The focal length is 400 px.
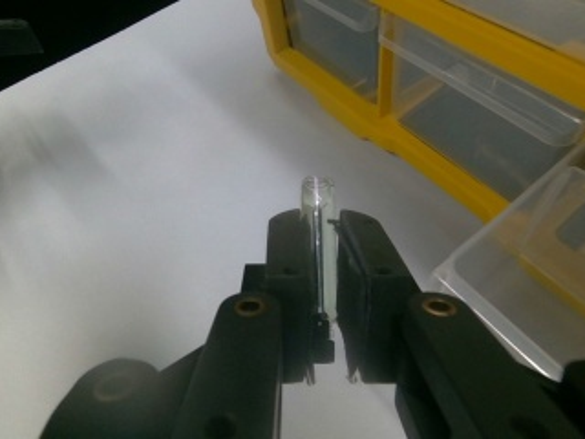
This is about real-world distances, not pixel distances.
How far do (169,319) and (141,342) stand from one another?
0.071ft

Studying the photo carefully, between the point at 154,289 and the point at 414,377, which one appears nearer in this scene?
the point at 414,377

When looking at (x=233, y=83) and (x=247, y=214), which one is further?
(x=233, y=83)

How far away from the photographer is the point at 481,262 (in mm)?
174

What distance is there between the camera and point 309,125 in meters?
0.324

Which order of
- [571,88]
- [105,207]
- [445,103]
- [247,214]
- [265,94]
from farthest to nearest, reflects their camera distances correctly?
[265,94] > [105,207] > [247,214] > [445,103] > [571,88]

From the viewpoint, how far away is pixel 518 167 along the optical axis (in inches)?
8.24

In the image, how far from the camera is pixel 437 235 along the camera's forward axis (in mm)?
255

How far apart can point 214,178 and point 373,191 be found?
0.402ft

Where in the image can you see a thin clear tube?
[319,194]

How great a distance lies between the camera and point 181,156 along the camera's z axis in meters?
0.329

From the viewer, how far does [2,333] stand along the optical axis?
0.880 ft

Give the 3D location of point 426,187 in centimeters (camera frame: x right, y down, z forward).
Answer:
(9.2, -2.2, 27.5)

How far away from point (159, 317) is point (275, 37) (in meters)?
0.241

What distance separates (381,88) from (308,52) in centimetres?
9.4

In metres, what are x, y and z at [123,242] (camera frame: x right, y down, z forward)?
(-0.126, 0.017, 0.293)

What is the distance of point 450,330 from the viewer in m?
0.062

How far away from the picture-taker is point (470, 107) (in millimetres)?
213
